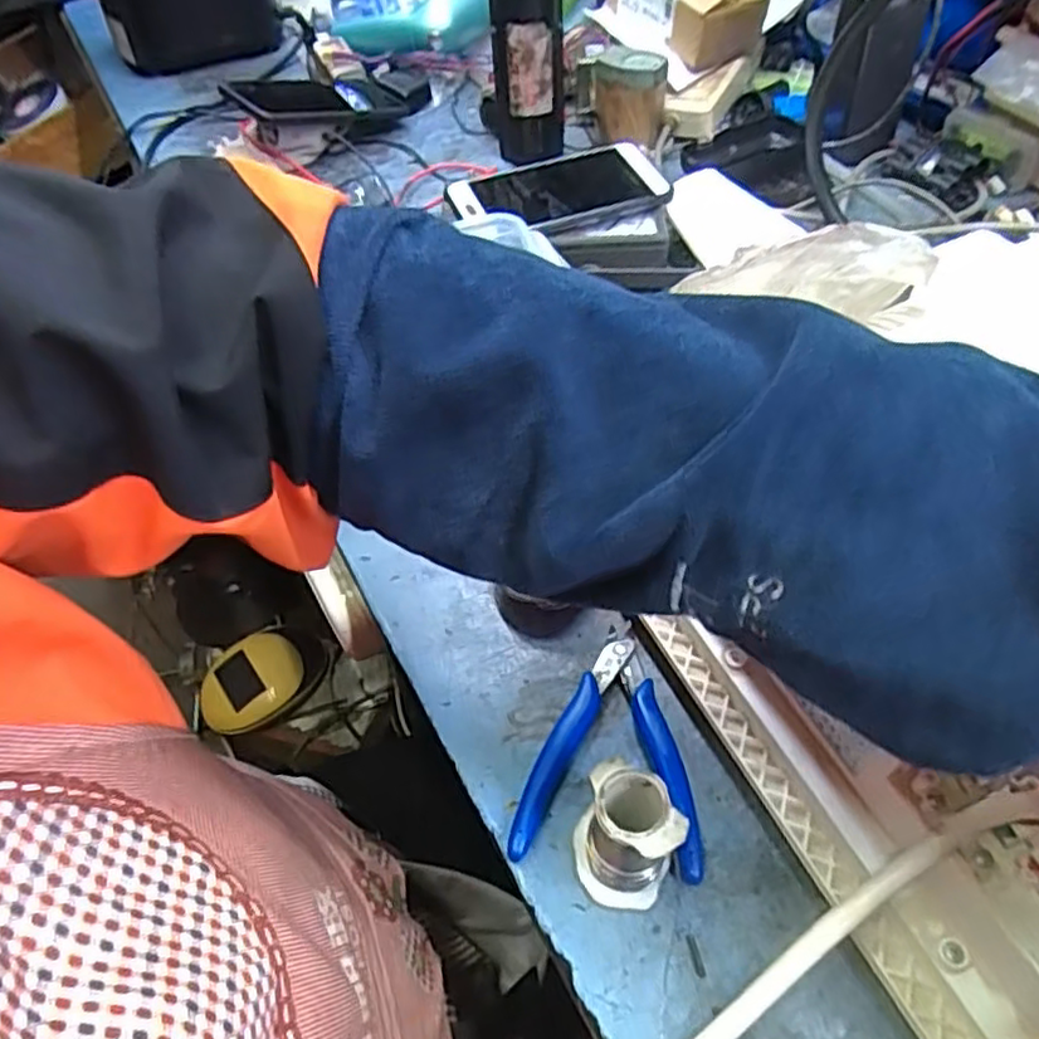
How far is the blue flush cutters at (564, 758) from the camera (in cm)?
36.7
